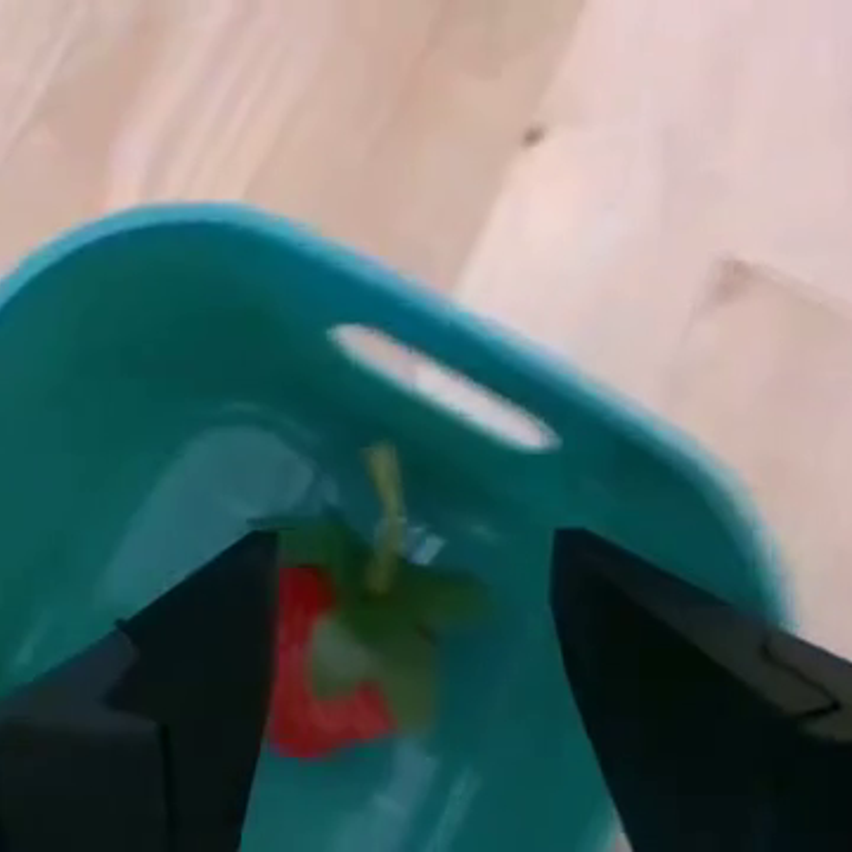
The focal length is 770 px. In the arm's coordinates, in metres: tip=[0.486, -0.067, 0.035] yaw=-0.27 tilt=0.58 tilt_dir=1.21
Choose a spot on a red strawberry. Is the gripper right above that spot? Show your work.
Red strawberry: pixel (318, 723)
Going straight down, the gripper lands at: (396, 567)
Offset right in the image ≈ -0.013 m
Offset up in the image ≈ -0.025 m
Image right, in the arm's axes = (cos(yaw), sin(yaw)) = (cos(-0.27), sin(-0.27)) = (0.964, -0.267)
Image up, in the arm's axes = (-sin(yaw), cos(yaw)) = (0.267, 0.964)
Move = offset right * image right + offset up * image up = -0.013 * (0.964, -0.267) + (-0.025) * (0.267, 0.964) = (-0.019, -0.021) m
New position = tip + move = (0.486, -0.067) + (-0.019, -0.021) = (0.467, -0.088) m
Length of the move = sqrt((-0.019)^2 + (-0.021)^2) = 0.028 m
Lined up (within 0.02 m)? 0.028 >= 0.02, so no
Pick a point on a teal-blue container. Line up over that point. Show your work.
Teal-blue container: pixel (150, 410)
Going straight down, the gripper lands at: (396, 567)
Offset right in the image ≈ -0.043 m
Offset up in the image ≈ 0.027 m
Image right, in the arm's axes = (cos(yaw), sin(yaw)) = (cos(-0.27), sin(-0.27)) = (0.964, -0.267)
Image up, in the arm's axes = (-sin(yaw), cos(yaw)) = (0.267, 0.964)
Move = offset right * image right + offset up * image up = -0.043 * (0.964, -0.267) + 0.027 * (0.267, 0.964) = (-0.034, 0.038) m
New position = tip + move = (0.486, -0.067) + (-0.034, 0.038) = (0.452, -0.029) m
Length of the move = sqrt((-0.034)^2 + 0.038^2) = 0.051 m
Lined up before moving (within 0.02 m)? 0.051 >= 0.02, so no
